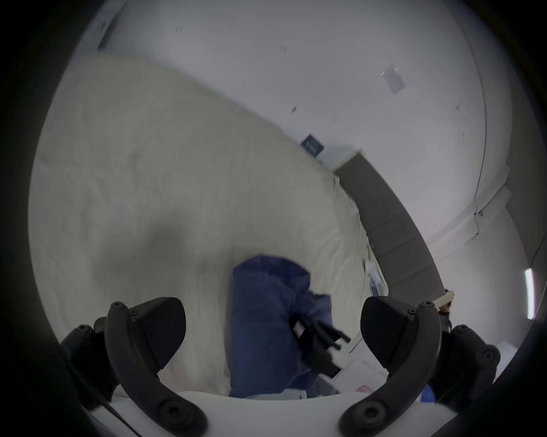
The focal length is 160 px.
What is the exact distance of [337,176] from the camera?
1166mm

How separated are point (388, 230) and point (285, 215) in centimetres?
65.6

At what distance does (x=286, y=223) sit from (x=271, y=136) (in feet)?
1.70

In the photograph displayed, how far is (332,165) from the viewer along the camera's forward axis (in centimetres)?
128.9

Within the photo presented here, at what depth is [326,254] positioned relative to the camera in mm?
454

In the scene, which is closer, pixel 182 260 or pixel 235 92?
pixel 182 260

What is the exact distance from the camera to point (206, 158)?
316mm

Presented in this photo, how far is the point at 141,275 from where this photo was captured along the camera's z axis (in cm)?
13.8

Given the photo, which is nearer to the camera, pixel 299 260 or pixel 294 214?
pixel 299 260

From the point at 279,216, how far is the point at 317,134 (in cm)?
96.6

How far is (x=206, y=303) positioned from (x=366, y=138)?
1.46 metres

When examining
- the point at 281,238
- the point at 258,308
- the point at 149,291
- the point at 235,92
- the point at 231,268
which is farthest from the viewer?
the point at 235,92

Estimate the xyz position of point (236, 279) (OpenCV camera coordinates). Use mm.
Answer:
(-54, 87, 217)

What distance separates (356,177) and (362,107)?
1.800 ft

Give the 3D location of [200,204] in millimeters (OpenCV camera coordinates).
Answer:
(-123, -24, 251)

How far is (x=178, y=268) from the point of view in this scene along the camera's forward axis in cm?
17.8

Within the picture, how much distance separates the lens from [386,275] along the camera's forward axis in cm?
63.8

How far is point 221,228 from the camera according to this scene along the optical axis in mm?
259

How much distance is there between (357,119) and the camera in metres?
0.96

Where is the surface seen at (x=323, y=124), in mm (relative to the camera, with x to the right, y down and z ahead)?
(357, -685, 1004)

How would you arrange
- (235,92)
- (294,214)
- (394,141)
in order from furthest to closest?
(394,141) → (235,92) → (294,214)

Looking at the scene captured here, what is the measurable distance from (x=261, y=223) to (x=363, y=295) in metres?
0.48

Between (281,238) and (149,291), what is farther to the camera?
(281,238)
